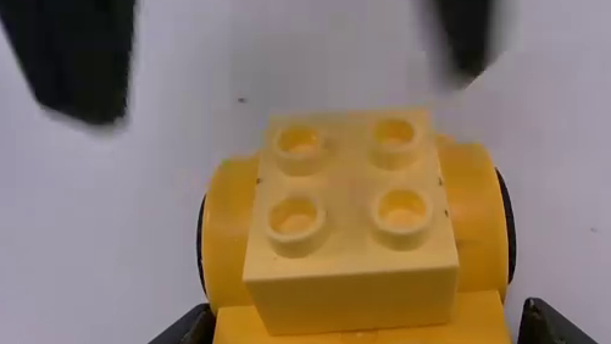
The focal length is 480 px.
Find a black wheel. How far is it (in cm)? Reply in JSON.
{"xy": [509, 215], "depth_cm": 9.2}
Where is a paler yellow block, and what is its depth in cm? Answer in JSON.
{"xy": [351, 249], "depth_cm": 7.2}
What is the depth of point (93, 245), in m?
0.12
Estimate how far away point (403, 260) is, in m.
0.07
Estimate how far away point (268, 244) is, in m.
0.07
